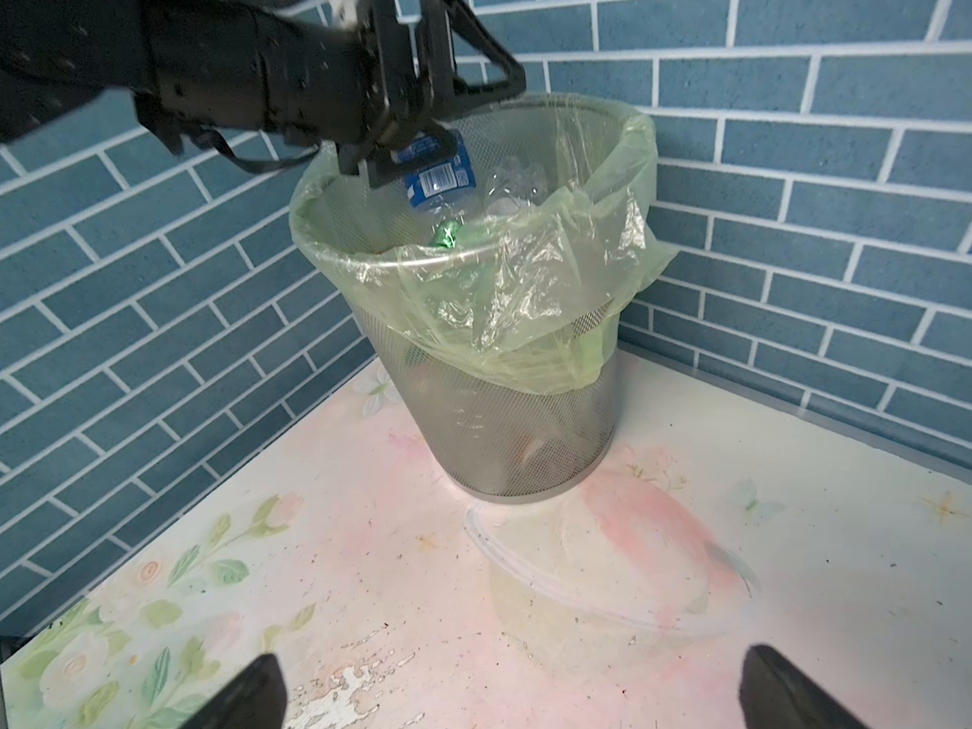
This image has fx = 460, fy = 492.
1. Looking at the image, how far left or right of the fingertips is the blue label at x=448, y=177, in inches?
Looks like 1.8 inches to the left.
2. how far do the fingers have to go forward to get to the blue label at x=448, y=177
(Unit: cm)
That'd be 39.0 centimetres.
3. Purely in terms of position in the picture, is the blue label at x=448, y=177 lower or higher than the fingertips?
The blue label at x=448, y=177 is higher in the picture.
